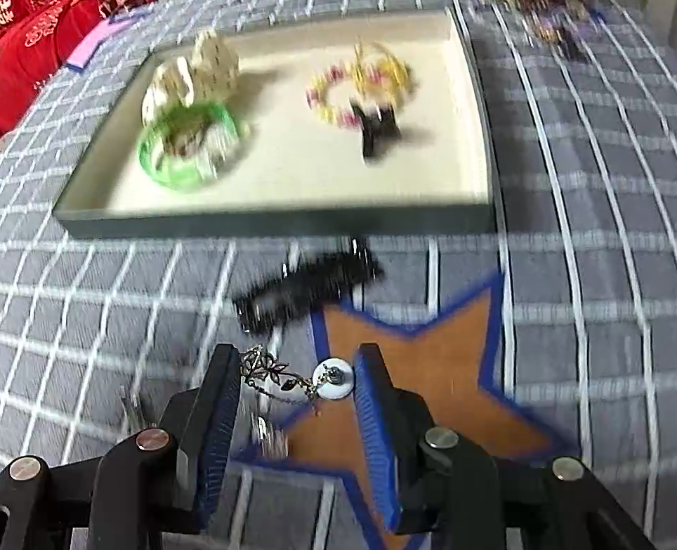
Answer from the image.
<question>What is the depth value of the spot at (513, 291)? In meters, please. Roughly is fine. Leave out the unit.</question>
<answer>0.21</answer>
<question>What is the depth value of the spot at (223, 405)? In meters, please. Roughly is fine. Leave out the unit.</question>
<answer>0.09</answer>
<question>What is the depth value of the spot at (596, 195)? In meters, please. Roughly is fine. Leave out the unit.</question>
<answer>0.23</answer>
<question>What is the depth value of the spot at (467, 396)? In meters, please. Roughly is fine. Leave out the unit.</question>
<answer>0.19</answer>
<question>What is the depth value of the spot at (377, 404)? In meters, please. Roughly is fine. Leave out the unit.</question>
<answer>0.09</answer>
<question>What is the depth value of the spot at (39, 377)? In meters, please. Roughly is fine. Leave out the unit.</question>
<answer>0.23</answer>
